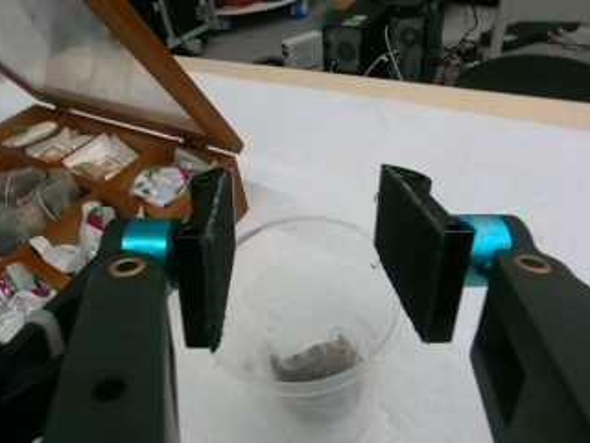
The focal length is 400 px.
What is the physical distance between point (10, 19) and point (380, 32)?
1.56m

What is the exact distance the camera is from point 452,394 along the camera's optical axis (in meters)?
0.19

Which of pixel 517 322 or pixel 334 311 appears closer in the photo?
pixel 517 322

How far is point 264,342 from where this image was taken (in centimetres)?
17.0

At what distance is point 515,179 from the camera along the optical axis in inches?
11.81

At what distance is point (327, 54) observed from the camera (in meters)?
1.60

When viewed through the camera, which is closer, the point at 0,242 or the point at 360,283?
the point at 360,283

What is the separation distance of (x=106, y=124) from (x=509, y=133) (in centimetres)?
34.1

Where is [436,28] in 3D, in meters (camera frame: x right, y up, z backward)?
(0.576, 0.790, -1.664)

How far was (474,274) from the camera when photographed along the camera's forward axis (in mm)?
83

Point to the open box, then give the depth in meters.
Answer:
(58, 222), 0.243 meters

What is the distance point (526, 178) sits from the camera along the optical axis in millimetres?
300

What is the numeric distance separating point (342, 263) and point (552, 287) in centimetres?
9.8

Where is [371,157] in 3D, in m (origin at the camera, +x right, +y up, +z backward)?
(0.063, 0.053, -0.339)

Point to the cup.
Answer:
[308, 305]

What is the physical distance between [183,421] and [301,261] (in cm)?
10.6

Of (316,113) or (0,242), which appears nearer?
(0,242)

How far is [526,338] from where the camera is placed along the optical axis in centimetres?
6.3

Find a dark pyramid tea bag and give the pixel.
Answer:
(318, 359)

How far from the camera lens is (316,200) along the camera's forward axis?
0.31m
